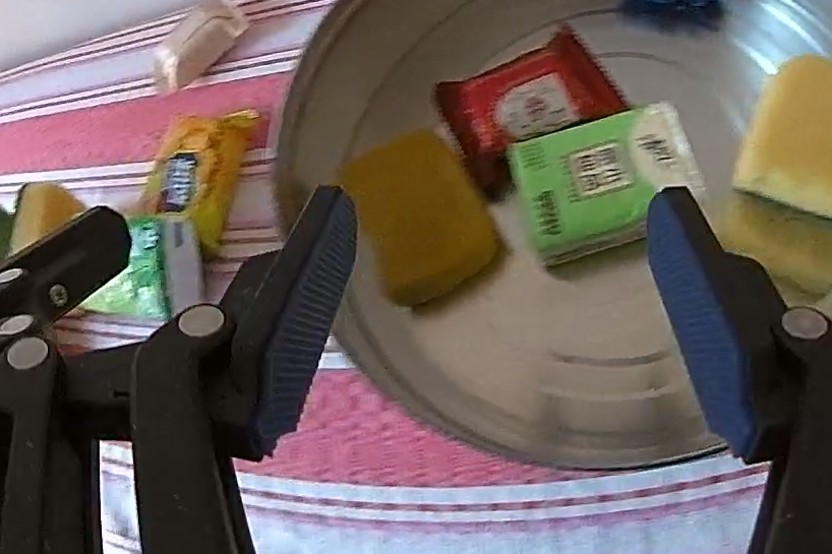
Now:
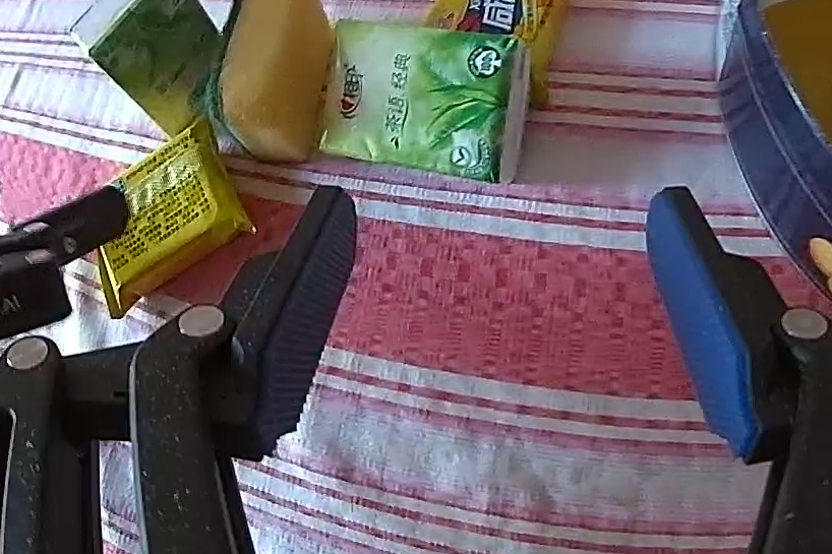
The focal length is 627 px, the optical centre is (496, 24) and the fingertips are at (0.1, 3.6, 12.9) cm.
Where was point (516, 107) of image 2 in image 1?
[181, 267]
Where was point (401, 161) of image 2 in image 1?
[120, 310]
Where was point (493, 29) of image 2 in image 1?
[173, 207]
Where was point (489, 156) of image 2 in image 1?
[162, 303]
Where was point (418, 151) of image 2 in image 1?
[127, 303]
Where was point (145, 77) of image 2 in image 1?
out of view
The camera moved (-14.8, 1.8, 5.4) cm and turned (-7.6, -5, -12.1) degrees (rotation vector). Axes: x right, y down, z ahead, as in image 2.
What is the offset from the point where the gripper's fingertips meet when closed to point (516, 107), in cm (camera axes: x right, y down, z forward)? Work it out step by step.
Match in image 1: (181, 267)
Lens distortion: too large to triangulate
Estimated depth ≈ 22.1 cm
Right of the camera = (x − centre x) × depth ÷ focal length = (516 − 496) × 22.1 ÷ 627 = 0.7 cm
Down from the camera = (y − centre y) × depth ÷ focal length = (107 − 24) × 22.1 ÷ 627 = 2.9 cm
From the fingertips = (right, down, depth) − fingertips = (0.7, 2.9, 22.1) − (0.1, 3.6, 12.9) = (0.6, -0.7, 9.2) cm
Would closing now pinch that exact spot? no
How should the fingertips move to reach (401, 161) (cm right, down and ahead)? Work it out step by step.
Match in image 1: (120, 310)
Lens distortion: too large to triangulate
Estimated depth ≈ 21.7 cm
Right of the camera = (x − centre x) × depth ÷ focal length = (401 − 496) × 21.7 ÷ 627 = -3.3 cm
Down from the camera = (y − centre y) × depth ÷ focal length = (161 − 24) × 21.7 ÷ 627 = 4.7 cm
From the fingertips = (right, down, depth) − fingertips = (-3.3, 4.7, 21.7) − (0.1, 3.6, 12.9) = (-3.4, 1.1, 8.8) cm
Would closing now pinch that exact spot? no
